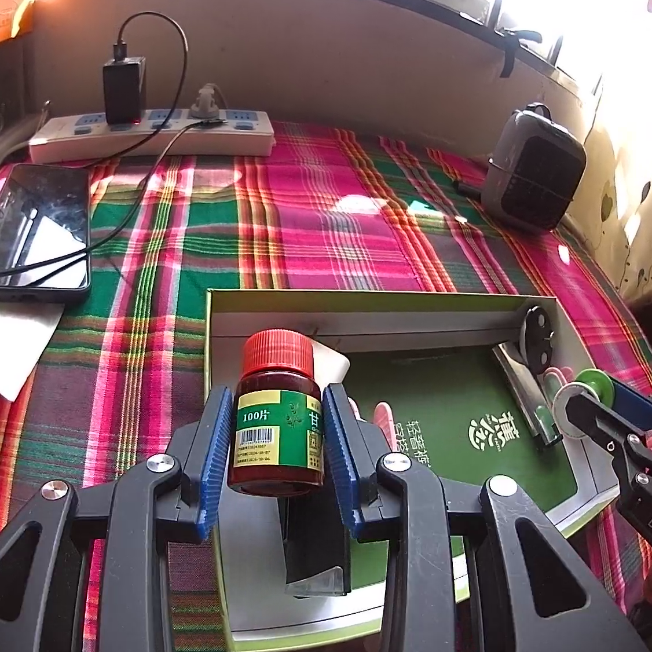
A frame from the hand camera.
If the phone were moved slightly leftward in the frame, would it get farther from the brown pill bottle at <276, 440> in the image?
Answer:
yes
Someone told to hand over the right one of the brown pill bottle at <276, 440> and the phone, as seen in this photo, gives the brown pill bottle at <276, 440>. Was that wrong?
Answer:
no
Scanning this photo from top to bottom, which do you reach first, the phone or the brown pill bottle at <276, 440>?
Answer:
the phone
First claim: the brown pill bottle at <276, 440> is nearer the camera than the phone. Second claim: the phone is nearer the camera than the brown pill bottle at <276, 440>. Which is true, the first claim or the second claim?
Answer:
the first claim
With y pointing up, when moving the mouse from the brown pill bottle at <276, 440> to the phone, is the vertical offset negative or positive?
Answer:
positive
